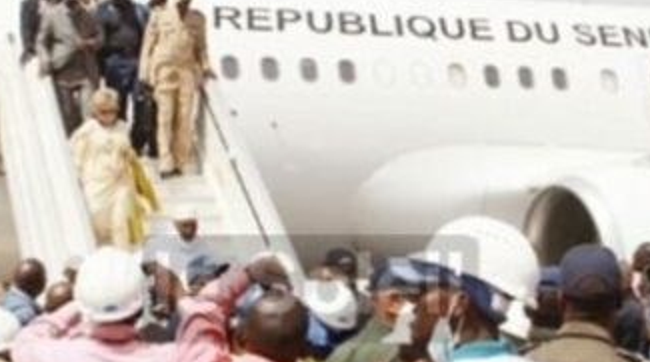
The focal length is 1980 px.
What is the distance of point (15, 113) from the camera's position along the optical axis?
14.5 meters

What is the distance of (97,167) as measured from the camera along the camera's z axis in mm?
13081

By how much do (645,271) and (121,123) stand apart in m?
4.64

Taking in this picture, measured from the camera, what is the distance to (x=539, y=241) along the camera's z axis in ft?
56.1

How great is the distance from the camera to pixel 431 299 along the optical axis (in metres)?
4.36

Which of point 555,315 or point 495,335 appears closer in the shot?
point 495,335

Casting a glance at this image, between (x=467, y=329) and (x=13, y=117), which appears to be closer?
(x=467, y=329)

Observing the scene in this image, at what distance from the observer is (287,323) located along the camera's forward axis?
193 inches

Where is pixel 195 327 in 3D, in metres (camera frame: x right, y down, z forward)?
(-0.34, 0.38, 5.13)

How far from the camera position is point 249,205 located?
1398 centimetres

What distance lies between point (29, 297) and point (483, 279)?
5208 mm

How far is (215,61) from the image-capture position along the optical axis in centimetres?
1722

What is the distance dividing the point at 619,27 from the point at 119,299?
1483 cm

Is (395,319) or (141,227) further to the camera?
(141,227)

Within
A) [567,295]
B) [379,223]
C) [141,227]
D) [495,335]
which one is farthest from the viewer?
[379,223]

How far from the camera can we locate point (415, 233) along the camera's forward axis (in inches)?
710

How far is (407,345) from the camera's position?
16.4 ft

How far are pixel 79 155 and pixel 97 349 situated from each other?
7748 millimetres

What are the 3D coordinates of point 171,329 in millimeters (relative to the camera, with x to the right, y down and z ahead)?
(-552, 530, 7097)

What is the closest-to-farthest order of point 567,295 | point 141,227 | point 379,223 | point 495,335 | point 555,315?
point 495,335, point 567,295, point 555,315, point 141,227, point 379,223

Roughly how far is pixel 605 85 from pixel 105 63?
642cm

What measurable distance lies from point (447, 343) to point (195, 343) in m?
0.87

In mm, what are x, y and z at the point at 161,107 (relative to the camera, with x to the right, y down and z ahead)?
(-1183, -534, 14270)
